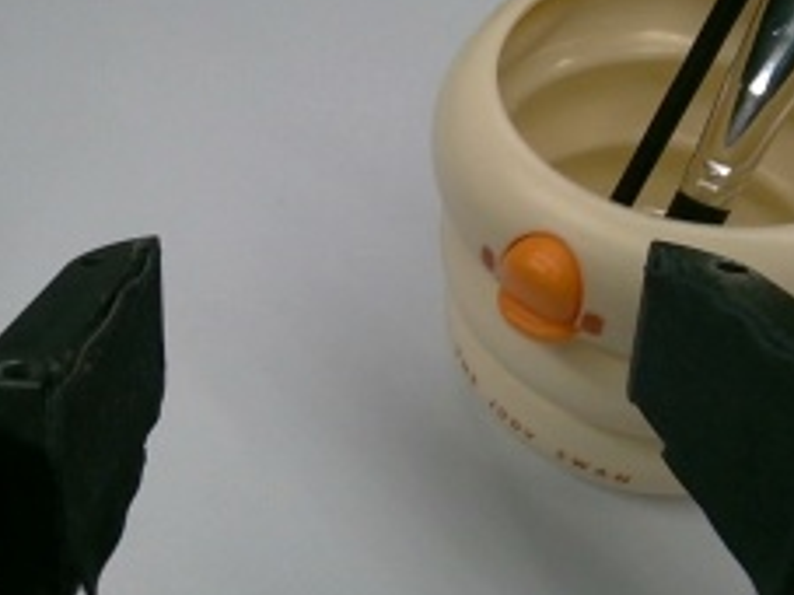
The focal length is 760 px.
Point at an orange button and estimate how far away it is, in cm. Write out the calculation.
Location: (540, 267)
Edge pixels: (503, 282), (583, 290)
Span in the image = √((583 - 503)² + (290 - 282)²) = 80 px
Real span ≈ 1.4 cm
Distance from the camera = focal length × real span / span in the image = 760 × 1.4 / 80 = 13.3 cm
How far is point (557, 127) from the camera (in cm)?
20.4
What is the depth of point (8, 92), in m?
0.344
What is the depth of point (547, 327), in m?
0.139
